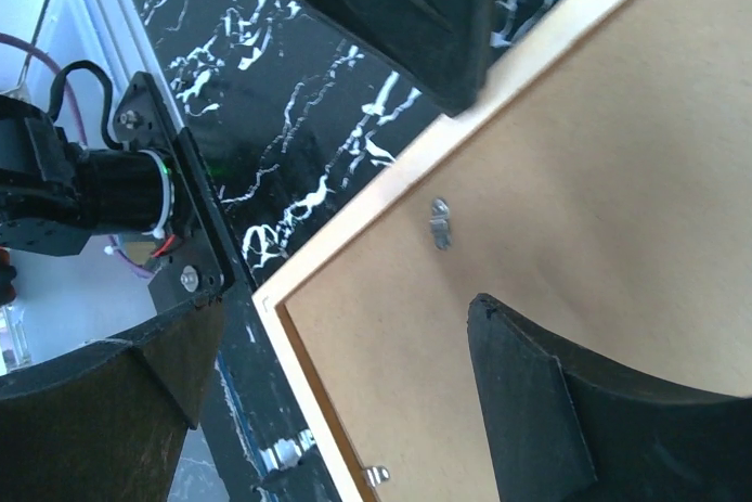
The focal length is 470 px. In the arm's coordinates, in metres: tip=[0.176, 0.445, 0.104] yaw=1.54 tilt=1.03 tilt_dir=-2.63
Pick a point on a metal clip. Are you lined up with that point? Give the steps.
Metal clip: at (440, 226)
Going straight down, the gripper lands at: (454, 280)
Offset right in the picture ≈ -0.007 m
Offset up in the picture ≈ 0.024 m
Picture right, in the arm's axes = (cos(yaw), sin(yaw)) = (cos(1.54), sin(1.54)) = (0.031, 1.000)
Picture up, in the arm's axes = (-sin(yaw), cos(yaw)) = (-1.000, 0.031)
Move = offset right · picture right + offset up · picture up = -0.007 · (0.031, 1.000) + 0.024 · (-1.000, 0.031) = (-0.024, -0.006) m
New position = tip + move = (0.176, 0.445) + (-0.024, -0.006) = (0.152, 0.439) m
Distance to move = √((-0.024)² + (-0.006)²) = 0.025 m
Lined up (within 0.02 m)? 0.025 ≥ 0.02, so no
